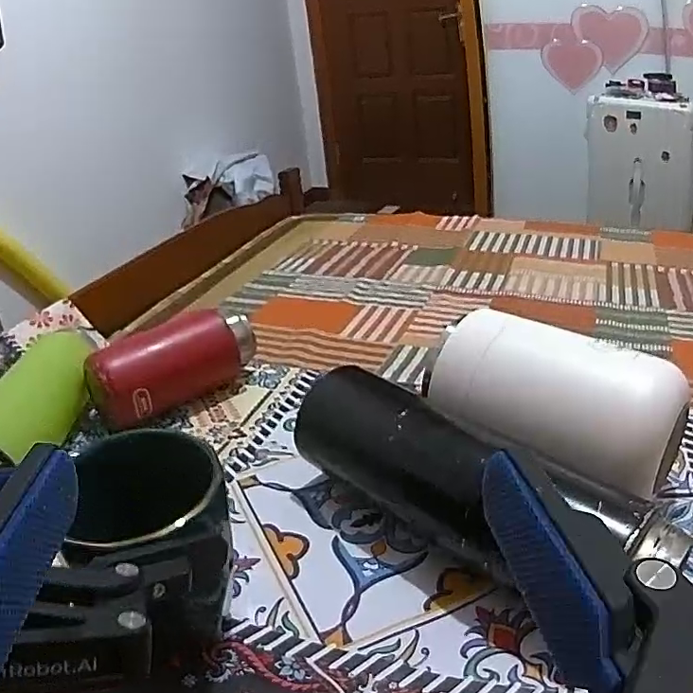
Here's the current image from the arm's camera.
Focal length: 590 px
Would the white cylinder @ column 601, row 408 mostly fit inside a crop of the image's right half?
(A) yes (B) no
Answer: A
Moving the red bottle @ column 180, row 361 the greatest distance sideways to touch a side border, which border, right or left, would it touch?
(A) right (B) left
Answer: A
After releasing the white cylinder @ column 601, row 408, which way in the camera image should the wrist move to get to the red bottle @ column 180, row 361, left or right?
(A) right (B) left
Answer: B
